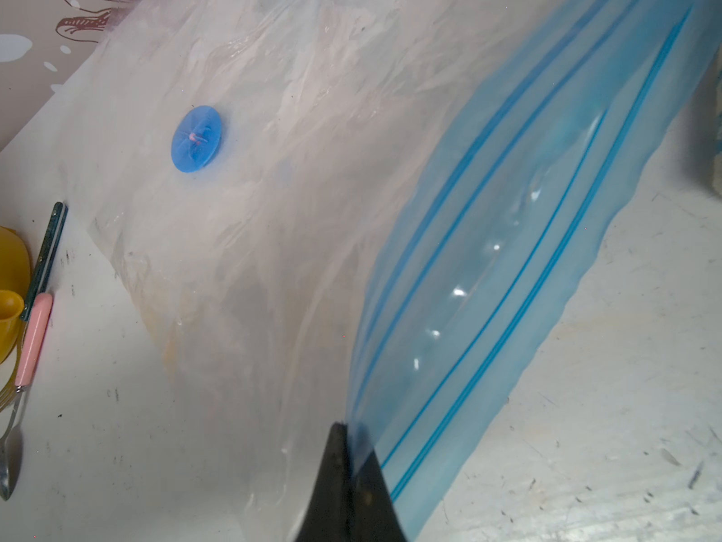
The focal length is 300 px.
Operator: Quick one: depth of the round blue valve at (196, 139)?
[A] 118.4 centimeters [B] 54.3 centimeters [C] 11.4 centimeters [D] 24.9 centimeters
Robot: [D] 24.9 centimeters
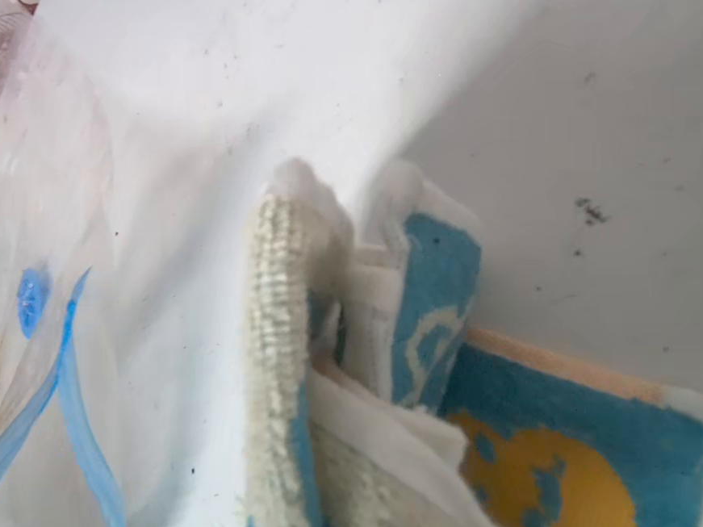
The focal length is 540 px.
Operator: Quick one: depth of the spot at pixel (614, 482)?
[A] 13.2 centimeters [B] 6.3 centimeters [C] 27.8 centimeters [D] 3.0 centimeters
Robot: [A] 13.2 centimeters
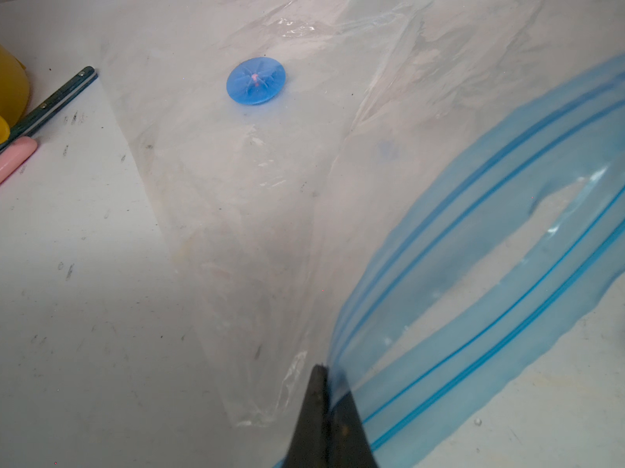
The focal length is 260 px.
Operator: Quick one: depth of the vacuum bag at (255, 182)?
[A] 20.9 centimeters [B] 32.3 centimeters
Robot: [A] 20.9 centimeters
